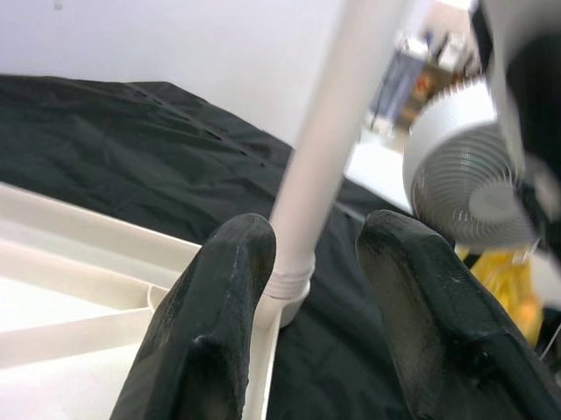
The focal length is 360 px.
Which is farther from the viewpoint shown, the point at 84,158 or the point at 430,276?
the point at 84,158

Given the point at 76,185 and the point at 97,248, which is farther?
the point at 76,185

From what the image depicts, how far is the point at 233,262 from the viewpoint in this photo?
69 mm

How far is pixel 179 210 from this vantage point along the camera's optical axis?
359 millimetres

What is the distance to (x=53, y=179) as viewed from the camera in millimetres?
342

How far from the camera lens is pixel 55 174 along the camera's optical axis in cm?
35.0

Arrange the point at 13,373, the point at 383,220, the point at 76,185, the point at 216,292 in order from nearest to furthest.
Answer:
the point at 216,292
the point at 383,220
the point at 13,373
the point at 76,185

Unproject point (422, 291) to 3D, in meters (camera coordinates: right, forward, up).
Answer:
(0.024, 0.064, -0.015)

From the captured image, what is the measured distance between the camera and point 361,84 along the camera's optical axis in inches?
8.31

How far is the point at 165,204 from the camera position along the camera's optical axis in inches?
14.21

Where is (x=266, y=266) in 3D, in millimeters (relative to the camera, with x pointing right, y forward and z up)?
(-6, 96, -16)

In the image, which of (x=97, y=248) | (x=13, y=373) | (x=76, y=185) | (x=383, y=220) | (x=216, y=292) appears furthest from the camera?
(x=76, y=185)

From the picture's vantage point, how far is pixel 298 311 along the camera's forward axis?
30.0cm

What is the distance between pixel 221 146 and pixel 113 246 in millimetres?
286

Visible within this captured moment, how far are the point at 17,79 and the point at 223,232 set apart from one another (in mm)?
590

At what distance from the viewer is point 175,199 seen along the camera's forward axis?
37.2 cm

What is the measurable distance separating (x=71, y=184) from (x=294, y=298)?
24.5 cm

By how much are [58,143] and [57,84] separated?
0.198 meters

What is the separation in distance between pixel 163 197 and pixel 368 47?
0.255 m

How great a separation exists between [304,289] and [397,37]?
0.609 feet

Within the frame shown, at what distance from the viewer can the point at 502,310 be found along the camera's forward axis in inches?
2.38

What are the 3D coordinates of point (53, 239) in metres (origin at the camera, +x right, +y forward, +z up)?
(-0.170, 0.256, -0.025)

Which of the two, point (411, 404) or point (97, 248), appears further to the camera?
point (97, 248)
